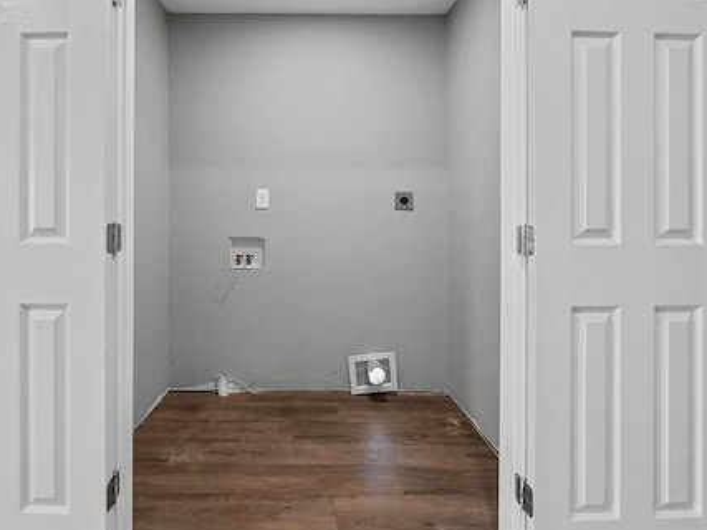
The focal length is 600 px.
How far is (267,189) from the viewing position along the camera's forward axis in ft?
13.2

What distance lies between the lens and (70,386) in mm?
1716

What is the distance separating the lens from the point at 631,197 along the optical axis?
1815mm

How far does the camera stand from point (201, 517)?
90.2 inches

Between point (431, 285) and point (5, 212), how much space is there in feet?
9.67

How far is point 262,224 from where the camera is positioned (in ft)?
13.3

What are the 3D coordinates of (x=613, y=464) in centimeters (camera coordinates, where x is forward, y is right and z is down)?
(187, 75, 58)

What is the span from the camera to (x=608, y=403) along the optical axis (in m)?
1.85

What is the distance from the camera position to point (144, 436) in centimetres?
318

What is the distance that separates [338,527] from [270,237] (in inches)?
85.9

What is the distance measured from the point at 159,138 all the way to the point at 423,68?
182cm

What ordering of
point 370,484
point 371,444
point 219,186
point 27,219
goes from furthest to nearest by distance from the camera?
point 219,186 > point 371,444 > point 370,484 > point 27,219

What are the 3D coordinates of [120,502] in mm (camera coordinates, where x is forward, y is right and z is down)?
(1874, -735, 745)

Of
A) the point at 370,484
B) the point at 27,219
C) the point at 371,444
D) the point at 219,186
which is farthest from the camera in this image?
the point at 219,186

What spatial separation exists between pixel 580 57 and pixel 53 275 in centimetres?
166

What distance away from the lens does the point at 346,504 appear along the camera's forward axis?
2461 mm

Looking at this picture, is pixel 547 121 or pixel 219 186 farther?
pixel 219 186

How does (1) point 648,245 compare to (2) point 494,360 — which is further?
(2) point 494,360

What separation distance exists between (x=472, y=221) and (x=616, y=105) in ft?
5.92

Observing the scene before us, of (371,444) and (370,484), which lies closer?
(370,484)

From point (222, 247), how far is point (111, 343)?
90.3 inches

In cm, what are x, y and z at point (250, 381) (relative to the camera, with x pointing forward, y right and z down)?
(409, -70, 79)

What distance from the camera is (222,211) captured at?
4010mm
